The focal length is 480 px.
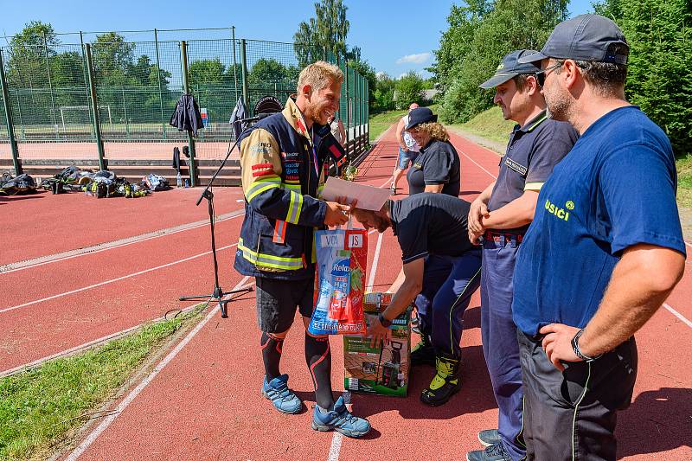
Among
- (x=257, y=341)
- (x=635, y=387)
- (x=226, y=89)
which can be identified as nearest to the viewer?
(x=635, y=387)

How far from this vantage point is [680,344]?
14.1 feet

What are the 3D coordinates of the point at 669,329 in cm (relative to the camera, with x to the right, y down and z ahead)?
(314, 95, 462)

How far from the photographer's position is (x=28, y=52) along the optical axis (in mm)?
15703

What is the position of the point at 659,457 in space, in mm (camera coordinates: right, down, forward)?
(1899, 1378, 2889)

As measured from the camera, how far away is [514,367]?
259 centimetres

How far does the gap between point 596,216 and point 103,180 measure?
13.2 metres

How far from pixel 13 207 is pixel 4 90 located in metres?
5.50

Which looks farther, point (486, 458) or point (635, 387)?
point (635, 387)

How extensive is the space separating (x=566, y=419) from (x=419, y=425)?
1.74 metres

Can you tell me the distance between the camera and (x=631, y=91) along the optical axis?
14.3m

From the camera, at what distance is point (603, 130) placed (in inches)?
59.6

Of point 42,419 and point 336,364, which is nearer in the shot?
point 42,419

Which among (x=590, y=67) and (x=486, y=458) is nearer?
(x=590, y=67)

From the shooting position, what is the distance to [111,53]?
1501cm

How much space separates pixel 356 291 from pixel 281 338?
2.26 ft

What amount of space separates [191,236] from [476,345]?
5651 mm

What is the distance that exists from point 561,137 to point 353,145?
16.6 m

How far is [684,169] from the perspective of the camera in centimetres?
1311

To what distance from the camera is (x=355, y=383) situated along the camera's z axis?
3.63 metres

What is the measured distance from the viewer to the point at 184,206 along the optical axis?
1101cm

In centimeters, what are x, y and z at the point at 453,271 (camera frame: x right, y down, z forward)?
(79, 30, 351)

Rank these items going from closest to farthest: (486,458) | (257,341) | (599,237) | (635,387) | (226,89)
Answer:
(599,237), (486,458), (635,387), (257,341), (226,89)
